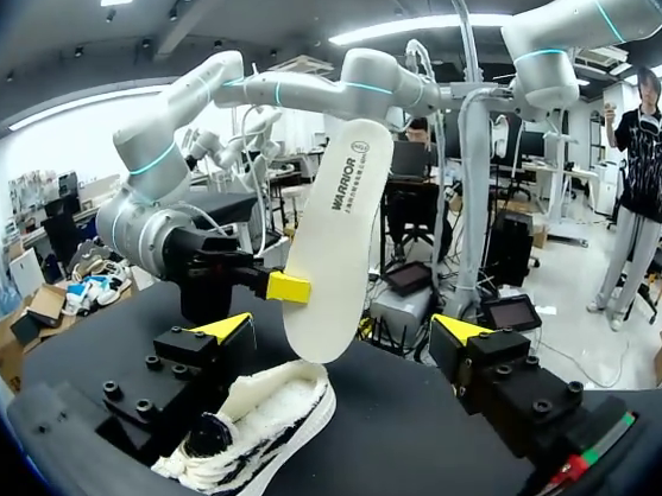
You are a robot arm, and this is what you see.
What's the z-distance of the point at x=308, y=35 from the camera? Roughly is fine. Relative to the camera, the point at x=308, y=35 sits at a depth of 354 centimeters.
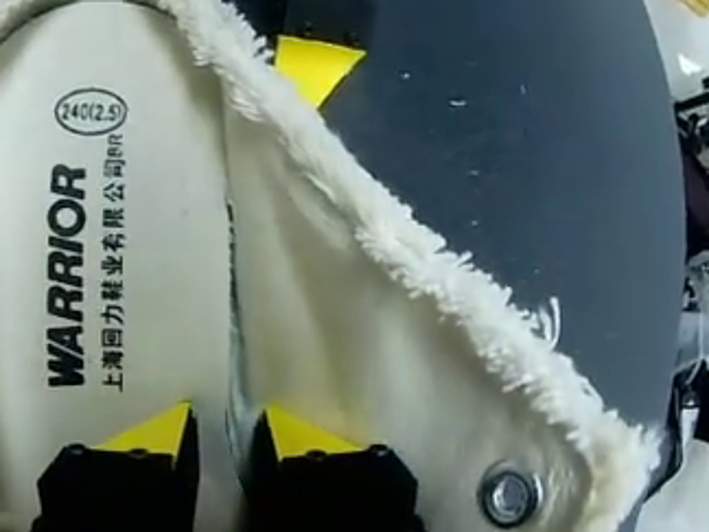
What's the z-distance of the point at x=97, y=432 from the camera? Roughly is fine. Relative to the camera, the point at x=97, y=432 sits at a depth of 9 centimeters.
